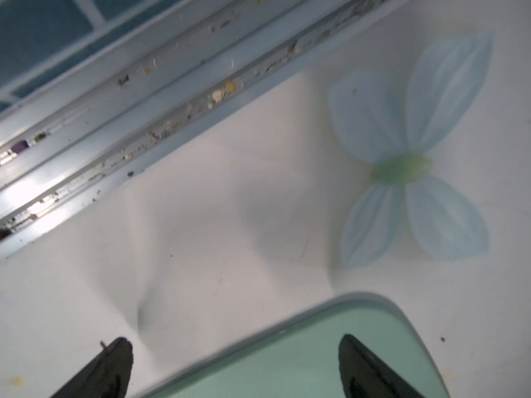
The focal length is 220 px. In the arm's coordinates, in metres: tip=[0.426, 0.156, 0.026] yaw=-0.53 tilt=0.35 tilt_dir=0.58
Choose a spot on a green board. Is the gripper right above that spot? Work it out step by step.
Green board: at (286, 364)
Where the gripper would land: (231, 304)
Offset right in the picture ~ 0.030 m
Offset up in the picture ~ -0.035 m
Picture right, in the arm's axes = (cos(yaw), sin(yaw)) = (cos(-0.53), sin(-0.53)) = (0.863, -0.506)
Picture up, in the arm's axes = (-sin(yaw), cos(yaw)) = (0.506, 0.863)
Move = offset right * picture right + offset up * picture up = 0.030 * (0.863, -0.506) + (-0.035) * (0.506, 0.863) = (0.008, -0.045) m
New position = tip + move = (0.426, 0.156) + (0.008, -0.045) = (0.434, 0.111) m
Length of the move = sqrt(0.008**2 + (-0.045)**2) = 0.046 m
Lined up (within 0.02 m)? 0.046 >= 0.02, so no
